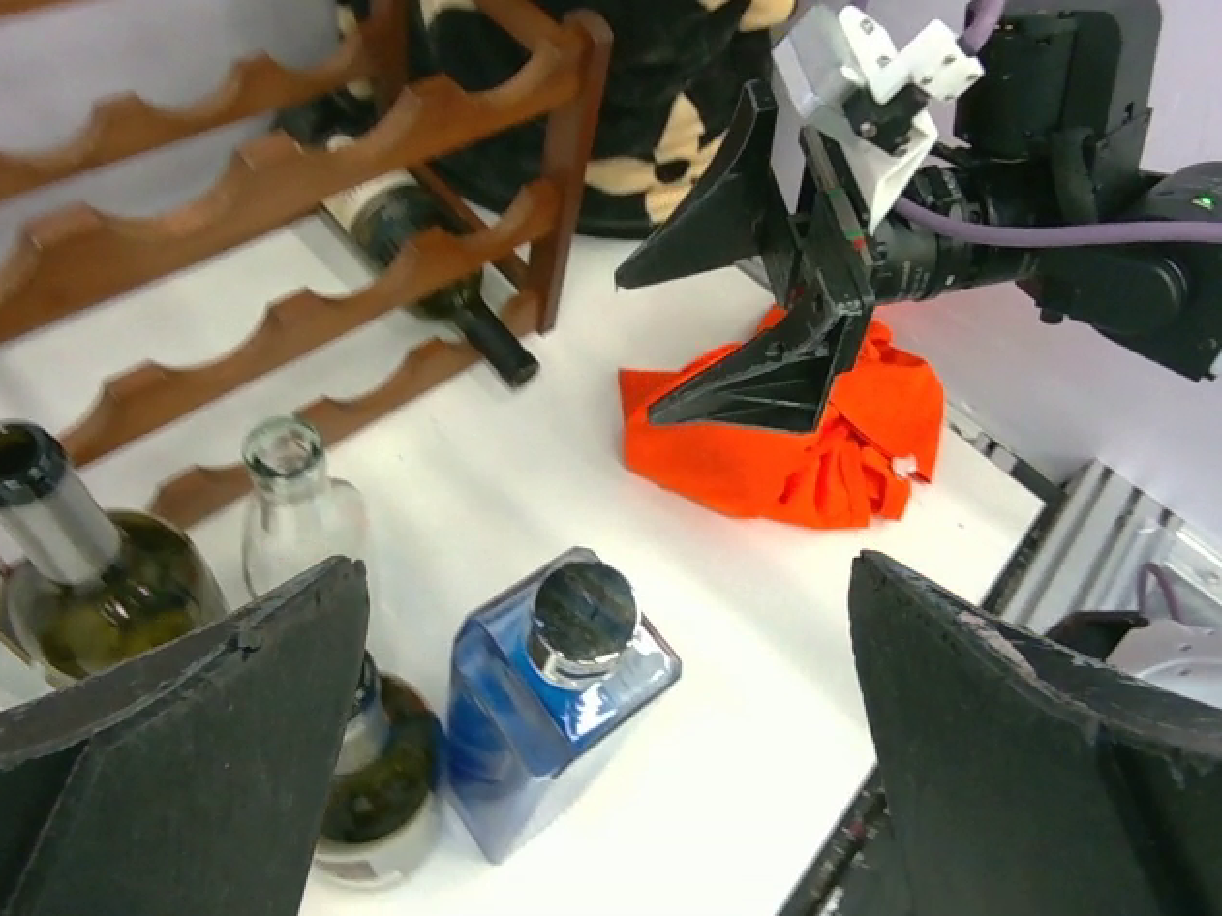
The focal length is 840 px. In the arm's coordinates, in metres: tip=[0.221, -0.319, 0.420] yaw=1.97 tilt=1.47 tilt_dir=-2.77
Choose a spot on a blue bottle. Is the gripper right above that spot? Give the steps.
Blue bottle: pixel (564, 659)
Where the gripper would land: (483, 884)
Gap right in the image ≈ 0.005 m
Gap up in the image ≈ 0.022 m
Image right, in the arm's axes = (cos(yaw), sin(yaw)) = (cos(1.97), sin(1.97)) = (-0.389, 0.921)
Image up, in the arm's axes = (-sin(yaw), cos(yaw)) = (-0.921, -0.389)
Move = gap right · image right + gap up · image up = 0.005 · (-0.389, 0.921) + 0.022 · (-0.921, -0.389) = (-0.022, -0.004) m
Goal = tip + move = (0.221, -0.319) + (-0.022, -0.004) = (0.199, -0.323) m
Distance to move = √((-0.022)² + (-0.004)²) = 0.022 m
Lined up (within 0.02 m)? 0.022 ≥ 0.02, so no
